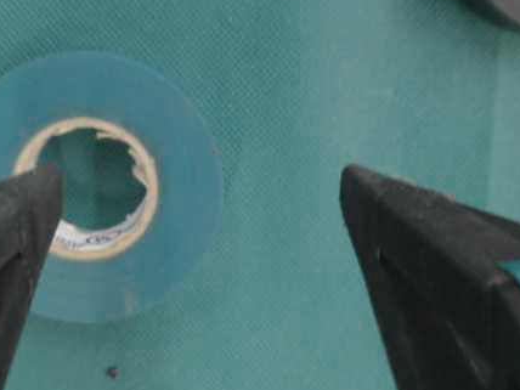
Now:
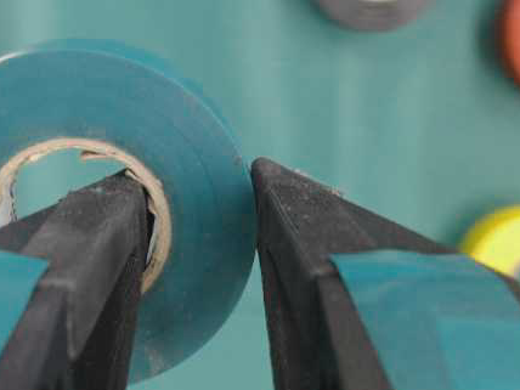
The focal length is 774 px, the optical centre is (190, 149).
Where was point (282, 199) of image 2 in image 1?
on the gripper
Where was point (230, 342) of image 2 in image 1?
out of view
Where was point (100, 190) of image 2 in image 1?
on the gripper
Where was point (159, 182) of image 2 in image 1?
moved
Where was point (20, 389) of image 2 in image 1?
on the gripper
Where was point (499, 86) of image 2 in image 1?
out of view
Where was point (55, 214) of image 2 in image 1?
on the gripper
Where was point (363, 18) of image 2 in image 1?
out of view
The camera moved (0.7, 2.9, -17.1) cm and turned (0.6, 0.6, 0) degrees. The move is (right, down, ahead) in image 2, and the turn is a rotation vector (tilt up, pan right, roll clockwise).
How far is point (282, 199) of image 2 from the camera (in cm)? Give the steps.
Match in image 1: it moves with the camera, so can't triangulate
Estimated depth ≈ 13.5 cm
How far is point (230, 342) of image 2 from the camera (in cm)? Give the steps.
Match in image 1: out of view, so can't triangulate
Estimated depth ≈ 40.6 cm
